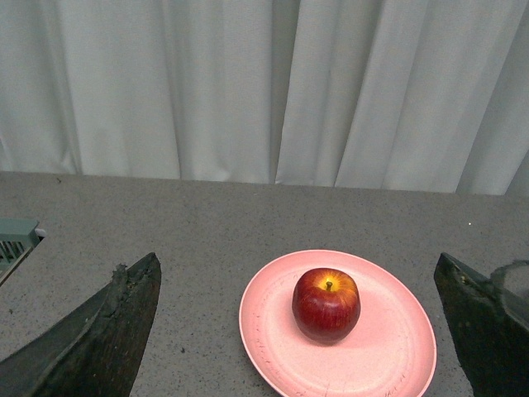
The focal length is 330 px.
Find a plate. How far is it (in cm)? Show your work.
Pixel: (388, 348)
Opposite edges: (239, 323), (430, 323)
Size in pixels = 430 − 239 = 191 px
Physical size ≈ 22.6 cm
Depth = focal length × physical size ÷ size in pixels = 330 × 22.6 ÷ 191 = 39.0 cm
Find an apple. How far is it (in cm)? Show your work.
Pixel: (326, 303)
Opposite edges: (326, 268), (326, 341)
Size in pixels = 341 − 268 = 73 px
Physical size ≈ 7.9 cm
Depth = focal length × physical size ÷ size in pixels = 330 × 7.9 ÷ 73 = 35.7 cm
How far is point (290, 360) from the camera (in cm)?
36.6
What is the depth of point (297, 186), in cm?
69.5
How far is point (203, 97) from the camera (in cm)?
60.8
